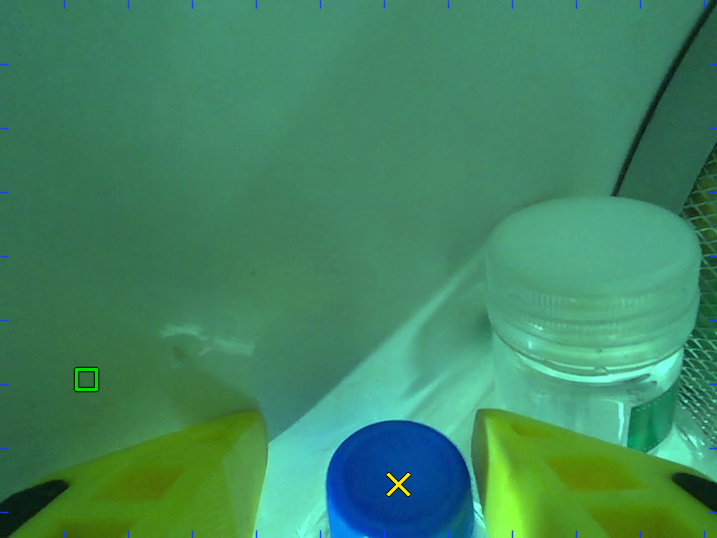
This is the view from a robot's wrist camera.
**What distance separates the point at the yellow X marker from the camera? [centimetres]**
Roughly 8.5 centimeters.

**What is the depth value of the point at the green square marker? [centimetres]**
Roughly 6.6 centimeters.

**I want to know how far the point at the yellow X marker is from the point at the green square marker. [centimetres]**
Roughly 5.8 centimeters.

